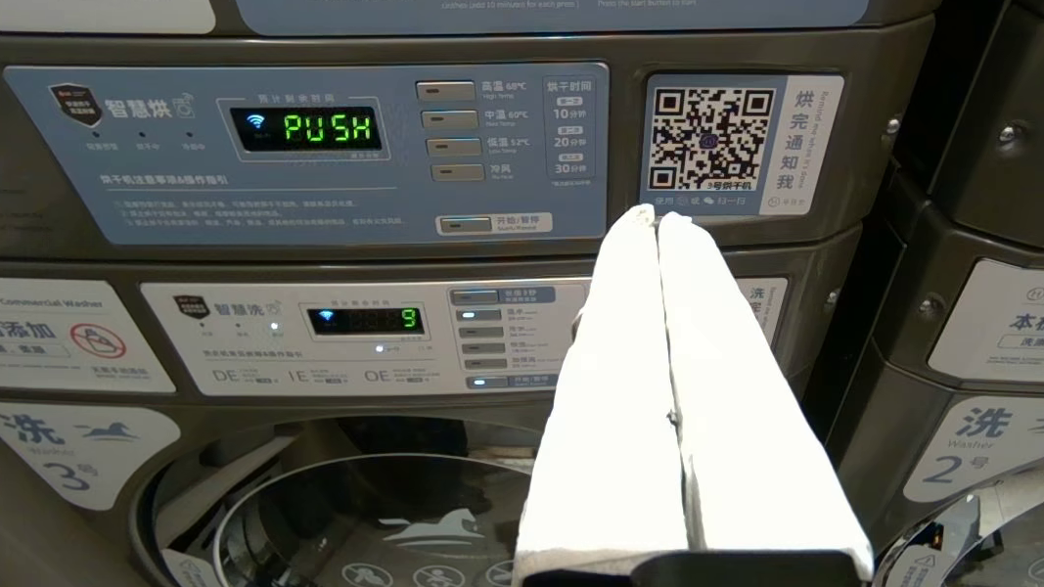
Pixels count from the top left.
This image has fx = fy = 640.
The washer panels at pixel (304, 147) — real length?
28.9 cm.
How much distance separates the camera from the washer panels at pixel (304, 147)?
32.6 cm.
